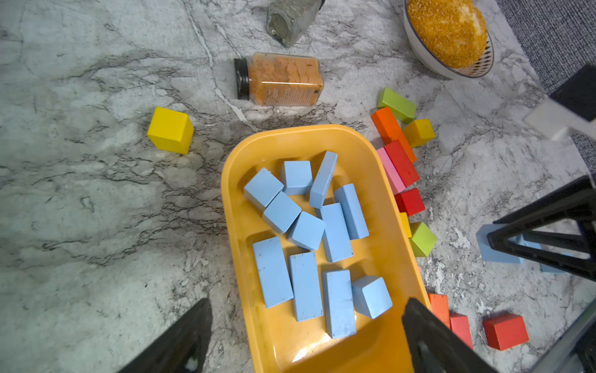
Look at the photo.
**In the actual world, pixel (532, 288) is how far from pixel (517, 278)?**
As the crow flies, pixel (532, 288) to pixel (517, 278) is 1.3 inches.

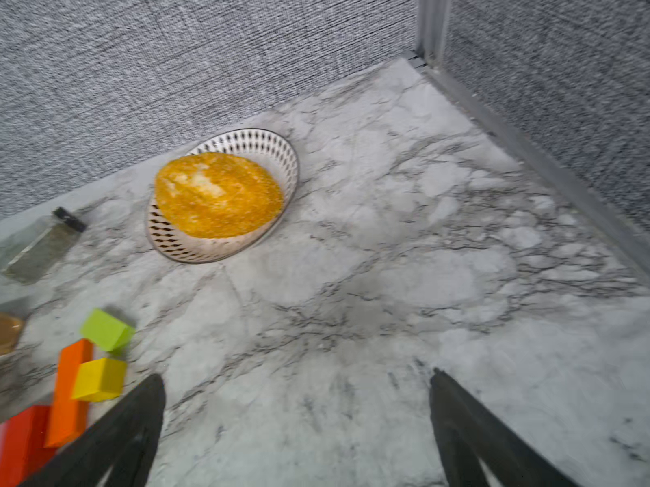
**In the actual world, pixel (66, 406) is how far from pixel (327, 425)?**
As the crow flies, pixel (66, 406) to pixel (327, 425) is 10.2 inches.

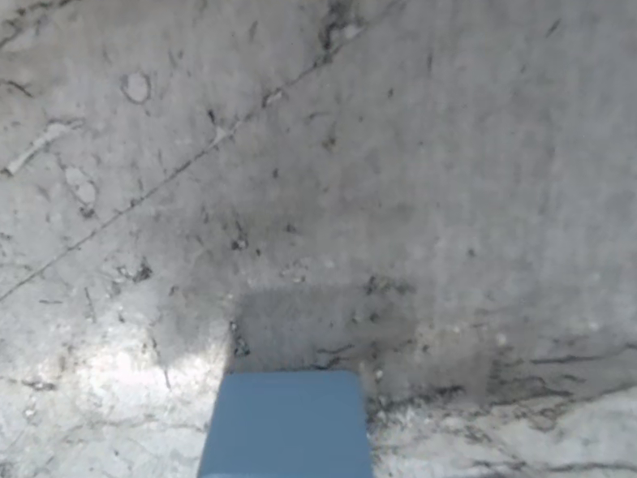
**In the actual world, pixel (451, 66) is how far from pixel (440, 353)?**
As the crow flies, pixel (451, 66) to pixel (440, 353) is 2.1 inches.

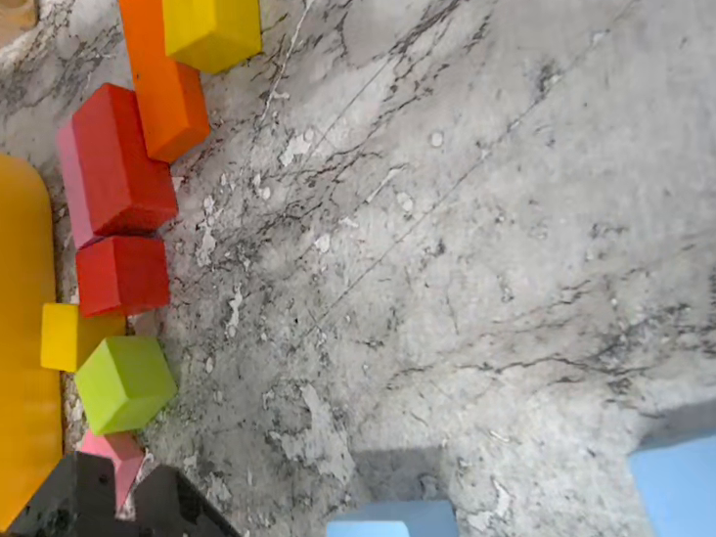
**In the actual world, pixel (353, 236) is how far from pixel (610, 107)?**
As the crow flies, pixel (353, 236) to pixel (610, 107) is 3.6 inches.

